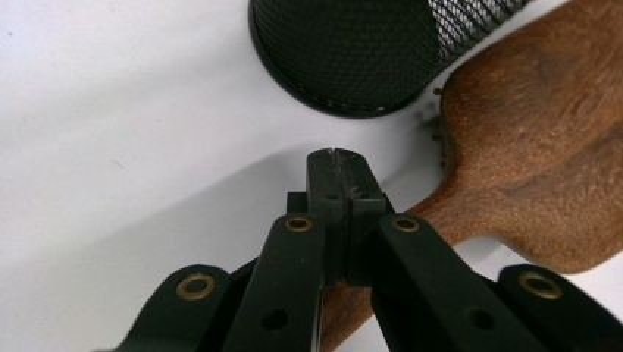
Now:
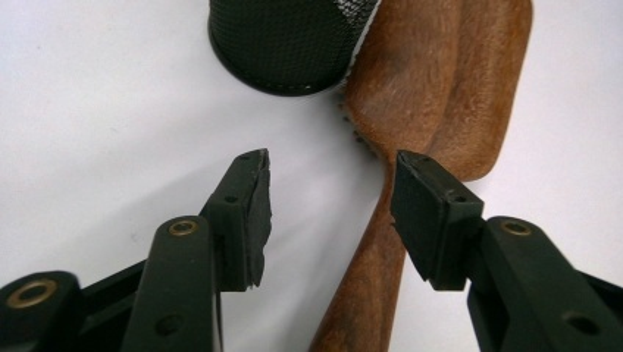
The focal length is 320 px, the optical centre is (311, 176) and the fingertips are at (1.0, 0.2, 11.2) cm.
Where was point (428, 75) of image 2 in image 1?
[576, 104]
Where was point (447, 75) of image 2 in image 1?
[602, 120]
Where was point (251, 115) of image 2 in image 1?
[302, 134]
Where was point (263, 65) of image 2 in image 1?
[323, 74]
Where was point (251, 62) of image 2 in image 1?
[308, 68]
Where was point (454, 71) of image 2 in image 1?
[616, 121]
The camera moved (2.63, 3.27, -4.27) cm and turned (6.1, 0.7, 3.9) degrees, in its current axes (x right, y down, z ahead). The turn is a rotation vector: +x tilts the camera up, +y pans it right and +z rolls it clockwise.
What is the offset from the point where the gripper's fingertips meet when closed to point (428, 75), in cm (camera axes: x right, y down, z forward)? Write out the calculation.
In image 1: (576, 104)
Lens distortion: small
With the camera's turn undone = (576, 104) rotated by (-6.1, -0.7, -3.9) degrees = (560, 123)
Disparity in x = 560 - 428 = 132 px
Pixels from centre = 560 - 311 = 249 px
Depth = (focal length * move right - pixels from centre * move ahead) / disparity = (320 * 2.63 - 249 * (-4.27)) / 132 = (841.6 - (-1063.23)) / 132 = 1904.83 / 132 = 14.4 cm
Right of the camera = (x - centre x) * depth / focal length = (428 - 311) * 14.4 / 320 = 5.3 cm
Down from the camera = (y - centre y) * depth / focal length = (75 - 176) * 14.4 / 320 = -4.5 cm
From the fingertips = (right, down, depth) - fingertips = (5.3, -4.5, 14.4) - (1.0, 0.2, 11.2) = (4.3, -4.7, 3.2) cm
Between the fingers? no
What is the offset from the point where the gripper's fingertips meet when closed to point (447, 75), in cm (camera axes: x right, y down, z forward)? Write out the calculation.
In image 1: (602, 120)
Lens distortion: small
With the camera's turn undone = (602, 120) rotated by (-6.1, -0.7, -3.9) degrees = (587, 136)
Disparity in x = 587 - 447 = 140 px
Pixels from centre = 587 - 311 = 276 px
Depth = (focal length * move right - pixels from centre * move ahead) / disparity = (320 * 2.63 - 276 * (-4.27)) / 140 = (841.6 - (-1178.52)) / 140 = 2020.12 / 140 = 14.4 cm
Right of the camera = (x - centre x) * depth / focal length = (447 - 311) * 14.4 / 320 = 6.1 cm
Down from the camera = (y - centre y) * depth / focal length = (75 - 176) * 14.4 / 320 = -4.5 cm
From the fingertips = (right, down, depth) - fingertips = (6.1, -4.5, 14.4) - (1.0, 0.2, 11.2) = (5.1, -4.7, 3.2) cm
Between the fingers? no
